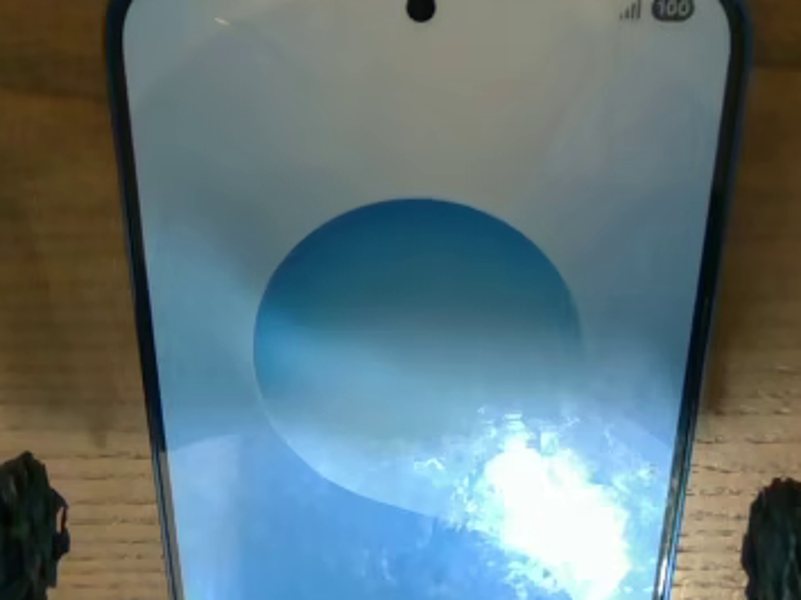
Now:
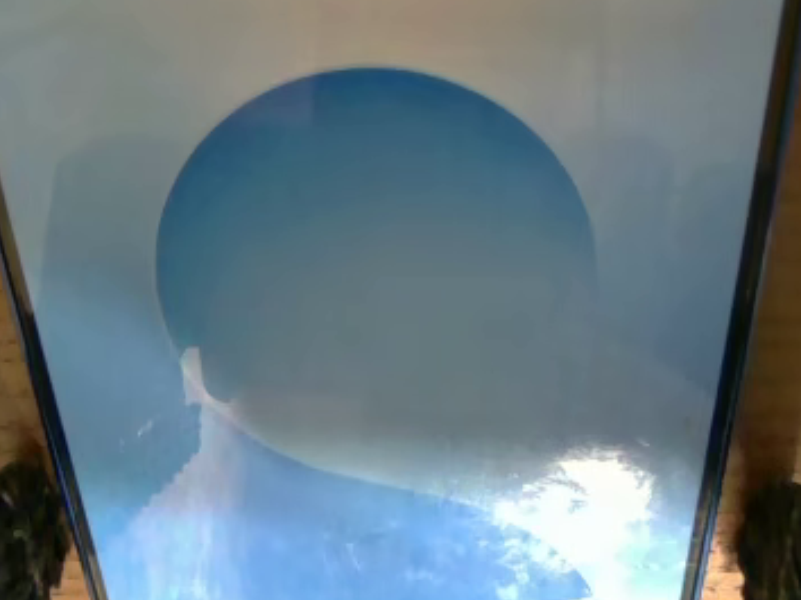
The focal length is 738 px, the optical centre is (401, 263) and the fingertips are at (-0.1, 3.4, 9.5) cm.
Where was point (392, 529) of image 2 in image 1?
[419, 549]
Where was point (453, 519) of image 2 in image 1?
[468, 542]
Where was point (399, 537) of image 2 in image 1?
[424, 557]
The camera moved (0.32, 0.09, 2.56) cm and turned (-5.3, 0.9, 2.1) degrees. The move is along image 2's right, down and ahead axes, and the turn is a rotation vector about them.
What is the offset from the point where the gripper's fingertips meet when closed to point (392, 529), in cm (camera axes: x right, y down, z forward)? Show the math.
In image 1: (419, 549)
Lens distortion: small
With the camera's turn undone = (419, 549) rotated by (5.3, -0.9, -2.1) degrees = (416, 472)
Disparity in y = 472 - 529 = -57 px
Pixels from centre = 472 - 263 = 209 px
Depth = (focal length * move down - pixels from centre * move ahead) / disparity = (738 * 0.09 - 209 * 2.56) / (-57) = (66.42 - 535.04) / (-57) = -468.62 / (-57) = 8.2 cm
Right of the camera = (x - centre x) * depth / focal length = (392 - 401) * 8.2 / 738 = -0.1 cm
Down from the camera = (y - centre y) * depth / focal length = (529 - 263) * 8.2 / 738 = 3.0 cm
Offset = (right, down, depth) - fingertips = (-0.1, 3.0, 8.2) - (-0.1, 3.4, 9.5) = (0.0, -0.4, -1.3) cm
Between the fingers? yes
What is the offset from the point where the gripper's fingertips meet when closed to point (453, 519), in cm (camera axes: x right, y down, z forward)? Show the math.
In image 1: (468, 542)
Lens distortion: small
With the camera's turn undone = (468, 542) rotated by (5.3, -0.9, -2.1) degrees = (463, 464)
Disparity in y = 464 - 519 = -55 px
Pixels from centre = 464 - 263 = 201 px
Depth = (focal length * move down - pixels from centre * move ahead) / disparity = (738 * 0.09 - 201 * 2.56) / (-55) = (66.42 - 514.56) / (-55) = -448.14 / (-55) = 8.1 cm
Right of the camera = (x - centre x) * depth / focal length = (453 - 401) * 8.1 / 738 = 0.6 cm
Down from the camera = (y - centre y) * depth / focal length = (519 - 263) * 8.1 / 738 = 2.8 cm
Offset = (right, down, depth) - fingertips = (0.6, 2.8, 8.1) - (-0.1, 3.4, 9.5) = (0.7, -0.6, -1.4) cm
Between the fingers? maybe
